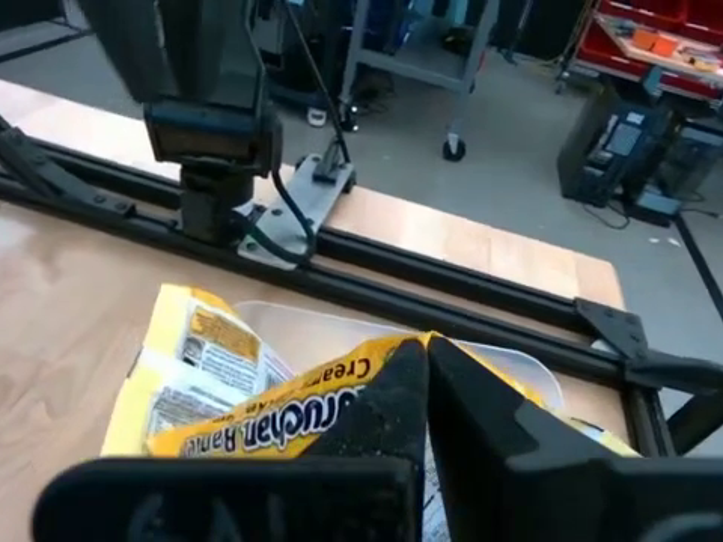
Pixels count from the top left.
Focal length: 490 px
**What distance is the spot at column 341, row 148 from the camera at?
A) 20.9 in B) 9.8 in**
A)

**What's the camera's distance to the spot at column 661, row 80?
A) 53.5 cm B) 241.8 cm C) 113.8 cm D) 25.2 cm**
B)

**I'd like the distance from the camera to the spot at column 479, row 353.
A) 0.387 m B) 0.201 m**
A)

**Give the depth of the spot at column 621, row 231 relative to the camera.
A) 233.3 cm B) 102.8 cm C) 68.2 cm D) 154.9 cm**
A)

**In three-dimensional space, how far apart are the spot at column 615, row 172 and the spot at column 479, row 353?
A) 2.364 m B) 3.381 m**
A)

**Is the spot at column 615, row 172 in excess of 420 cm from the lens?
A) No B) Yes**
A)

